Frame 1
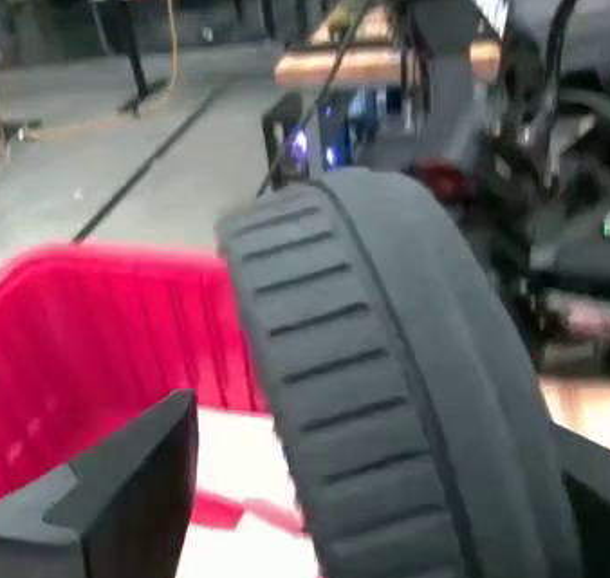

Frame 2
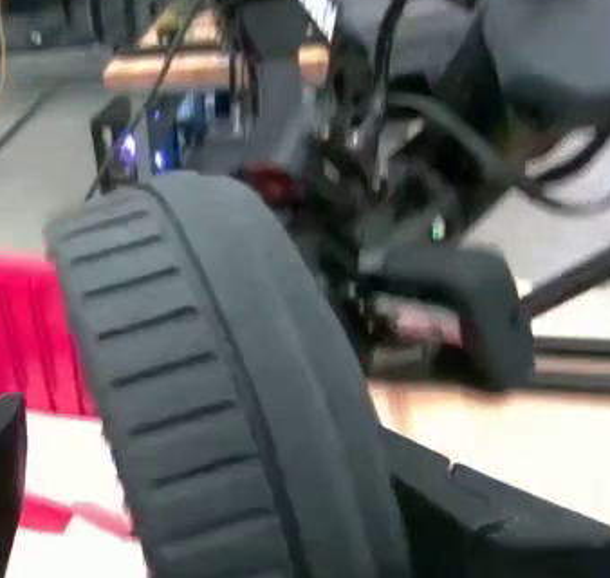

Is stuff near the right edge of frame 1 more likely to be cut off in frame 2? No.
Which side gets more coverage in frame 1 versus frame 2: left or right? Left.
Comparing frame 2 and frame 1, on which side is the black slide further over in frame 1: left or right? Right.
